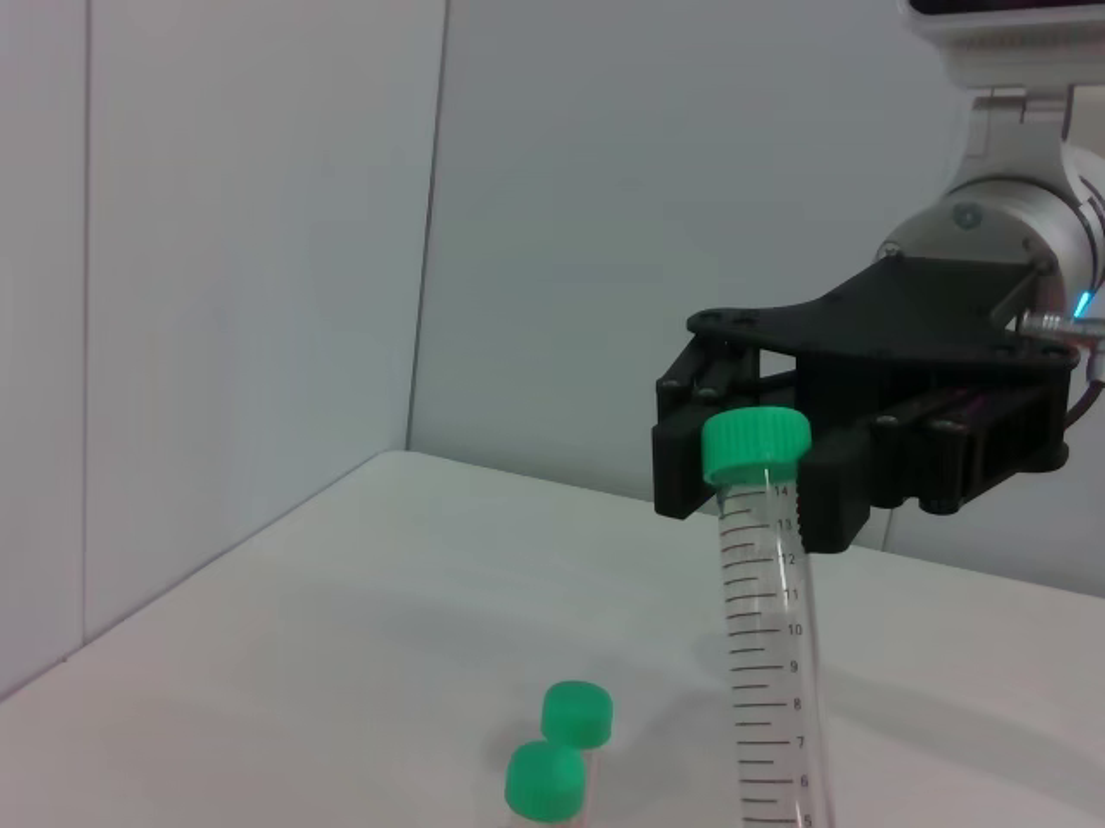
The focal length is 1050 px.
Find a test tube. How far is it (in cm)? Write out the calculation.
Position in the image: (546, 775)
Edges: (506, 784), (586, 784)
Apparent size = 586 − 506 = 80 px
True size ≈ 2.1 cm
Distance = focal length × true size ÷ apparent size = 1050 × 2.1 ÷ 80 = 27.6 cm
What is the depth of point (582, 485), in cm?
85.1
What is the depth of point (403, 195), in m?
0.756
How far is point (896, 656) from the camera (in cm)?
62.8
